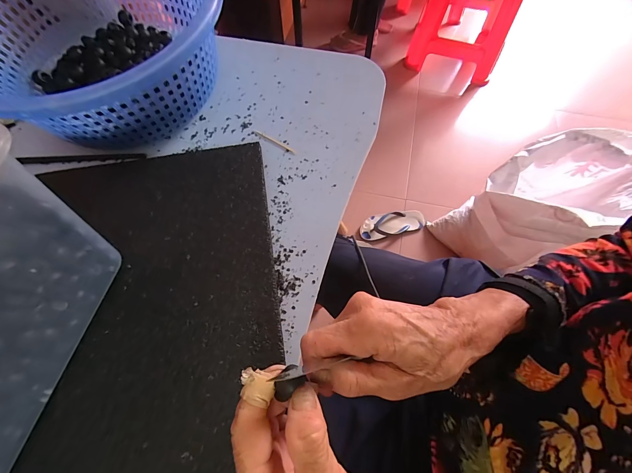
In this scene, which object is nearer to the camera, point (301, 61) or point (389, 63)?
point (301, 61)

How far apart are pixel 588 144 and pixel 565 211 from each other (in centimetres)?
25.4

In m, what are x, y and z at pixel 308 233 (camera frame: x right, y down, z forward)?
(-0.008, -0.003, 0.293)

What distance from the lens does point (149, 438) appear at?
22.0cm

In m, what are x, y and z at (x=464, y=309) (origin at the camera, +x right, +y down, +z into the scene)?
(0.114, 0.056, 0.223)

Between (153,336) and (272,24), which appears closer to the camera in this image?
(153,336)

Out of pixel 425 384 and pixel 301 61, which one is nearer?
pixel 425 384

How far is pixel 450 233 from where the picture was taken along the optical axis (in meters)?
1.002

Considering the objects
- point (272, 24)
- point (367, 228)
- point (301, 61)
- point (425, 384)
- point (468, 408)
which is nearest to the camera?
point (425, 384)

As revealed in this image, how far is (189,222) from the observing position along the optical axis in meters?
0.289

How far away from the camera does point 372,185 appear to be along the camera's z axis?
119.3cm

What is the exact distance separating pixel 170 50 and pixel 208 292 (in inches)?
8.36

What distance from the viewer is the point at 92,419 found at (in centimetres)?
22.6

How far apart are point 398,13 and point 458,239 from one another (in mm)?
1676

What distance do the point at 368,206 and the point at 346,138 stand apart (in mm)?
809

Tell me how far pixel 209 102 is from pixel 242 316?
26.5 centimetres

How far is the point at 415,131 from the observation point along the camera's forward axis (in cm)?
152.1

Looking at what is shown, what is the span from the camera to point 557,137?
2.237 ft

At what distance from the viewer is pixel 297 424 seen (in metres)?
0.154

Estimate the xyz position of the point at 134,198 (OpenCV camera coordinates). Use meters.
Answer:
(-0.188, -0.039, 0.301)

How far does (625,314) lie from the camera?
7.58 inches

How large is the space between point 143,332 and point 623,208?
32.70 inches

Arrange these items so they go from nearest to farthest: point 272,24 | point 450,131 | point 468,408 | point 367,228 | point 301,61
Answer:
point 468,408, point 301,61, point 367,228, point 272,24, point 450,131
